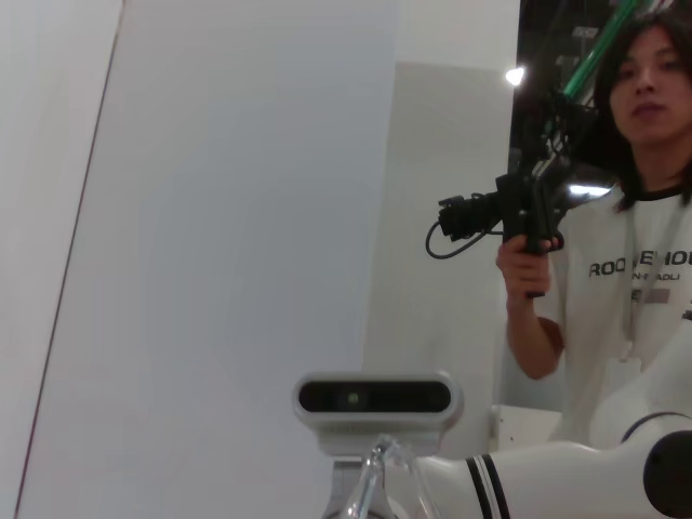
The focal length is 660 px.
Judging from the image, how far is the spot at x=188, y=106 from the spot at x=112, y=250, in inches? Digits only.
8.8
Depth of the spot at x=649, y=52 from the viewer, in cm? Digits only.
104.3
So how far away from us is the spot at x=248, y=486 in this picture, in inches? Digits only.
32.1
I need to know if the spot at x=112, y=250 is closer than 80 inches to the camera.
Yes
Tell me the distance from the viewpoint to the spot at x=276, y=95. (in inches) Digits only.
36.4
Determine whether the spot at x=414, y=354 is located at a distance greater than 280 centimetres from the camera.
No
